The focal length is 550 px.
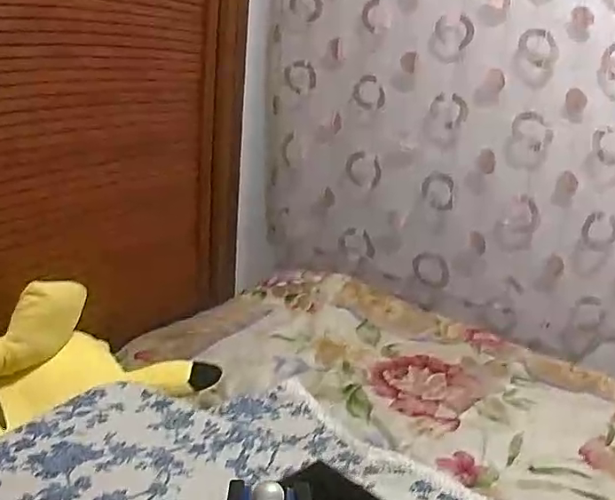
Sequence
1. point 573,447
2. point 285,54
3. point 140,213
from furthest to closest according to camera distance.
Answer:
point 285,54
point 140,213
point 573,447

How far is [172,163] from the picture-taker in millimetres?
1306

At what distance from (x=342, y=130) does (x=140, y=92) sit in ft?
3.998

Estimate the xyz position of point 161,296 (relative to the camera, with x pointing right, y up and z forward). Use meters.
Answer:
(-0.369, -0.112, 1.357)

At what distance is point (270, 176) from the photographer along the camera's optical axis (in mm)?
2458

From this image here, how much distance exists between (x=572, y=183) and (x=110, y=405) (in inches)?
72.81

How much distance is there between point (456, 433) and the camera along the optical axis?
1001 millimetres

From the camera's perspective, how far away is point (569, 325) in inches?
77.48

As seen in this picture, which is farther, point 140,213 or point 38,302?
point 140,213

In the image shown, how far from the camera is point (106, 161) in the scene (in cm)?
110.7

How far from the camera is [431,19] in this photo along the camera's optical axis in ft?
6.513

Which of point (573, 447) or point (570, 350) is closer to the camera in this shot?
point (573, 447)

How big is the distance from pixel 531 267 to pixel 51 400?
1807mm

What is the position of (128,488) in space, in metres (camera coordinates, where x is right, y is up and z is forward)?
(-0.150, -0.194, 0.406)

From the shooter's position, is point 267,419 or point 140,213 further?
point 140,213

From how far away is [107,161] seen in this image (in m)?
1.112

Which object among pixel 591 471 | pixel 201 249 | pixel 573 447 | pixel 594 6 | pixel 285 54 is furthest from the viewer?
pixel 285 54

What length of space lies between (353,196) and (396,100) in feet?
1.460

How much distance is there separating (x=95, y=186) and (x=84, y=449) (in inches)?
29.73

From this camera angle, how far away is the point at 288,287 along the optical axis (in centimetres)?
152.3

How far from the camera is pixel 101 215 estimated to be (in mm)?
1120

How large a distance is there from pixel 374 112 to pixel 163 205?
3.796ft

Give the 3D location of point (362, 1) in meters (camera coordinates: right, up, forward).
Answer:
(0.235, 1.037, 2.092)
